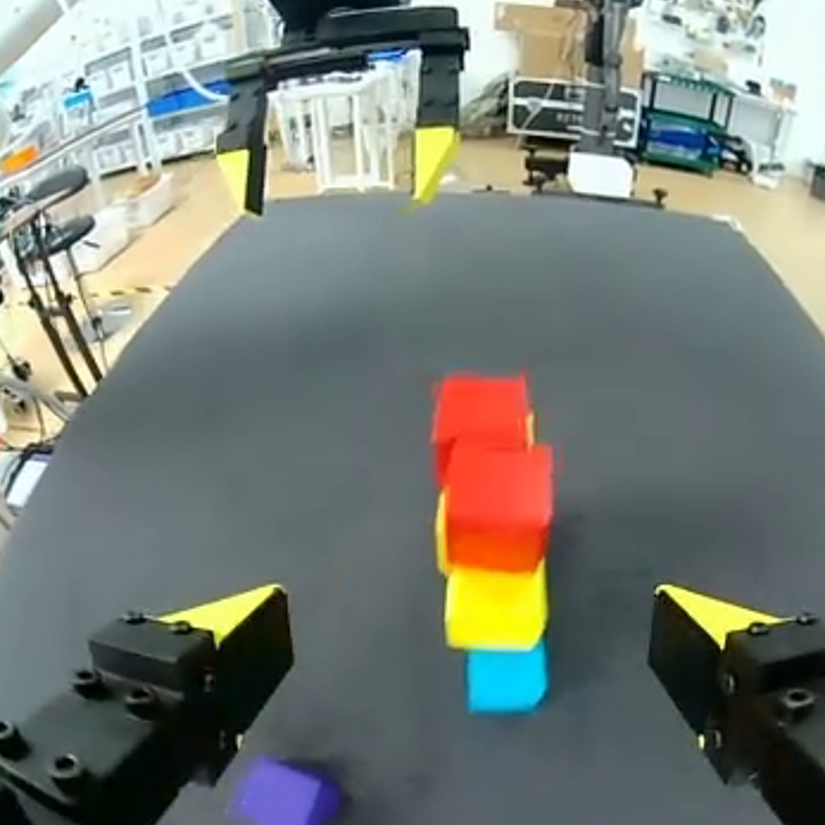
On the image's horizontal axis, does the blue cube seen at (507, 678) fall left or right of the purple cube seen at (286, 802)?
right
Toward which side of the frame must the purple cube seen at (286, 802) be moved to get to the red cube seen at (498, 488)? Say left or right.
right
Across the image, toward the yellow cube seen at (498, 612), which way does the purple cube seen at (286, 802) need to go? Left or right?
right
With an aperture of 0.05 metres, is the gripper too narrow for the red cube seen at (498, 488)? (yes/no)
No
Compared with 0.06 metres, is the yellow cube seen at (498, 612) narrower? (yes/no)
Yes
